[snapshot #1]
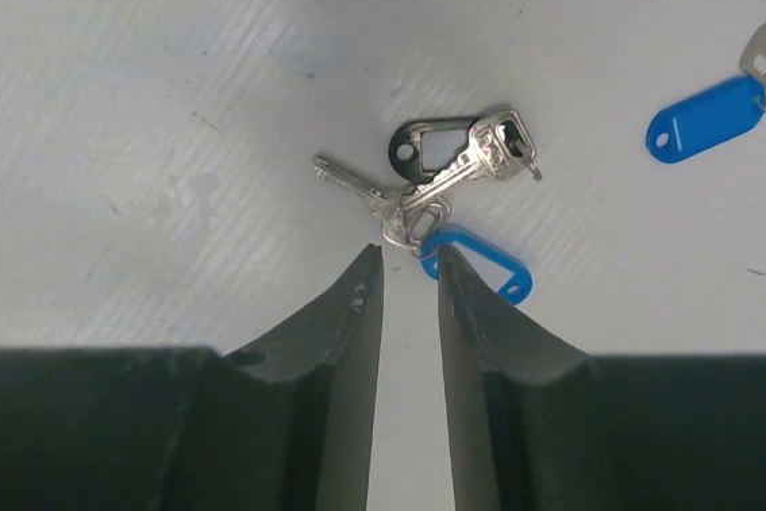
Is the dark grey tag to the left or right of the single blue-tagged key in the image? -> Left.
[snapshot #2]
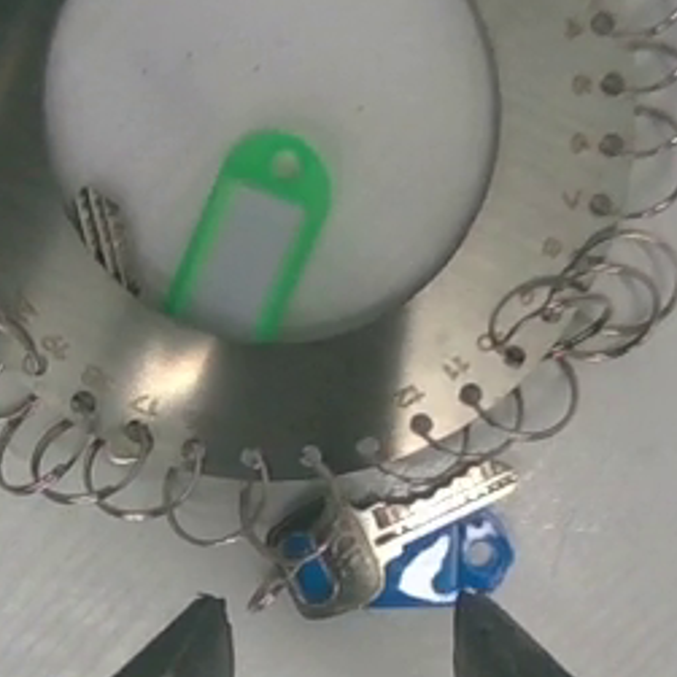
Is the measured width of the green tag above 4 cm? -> Nope.
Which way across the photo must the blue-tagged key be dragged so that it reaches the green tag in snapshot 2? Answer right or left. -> Left.
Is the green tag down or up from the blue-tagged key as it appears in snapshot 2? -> Up.
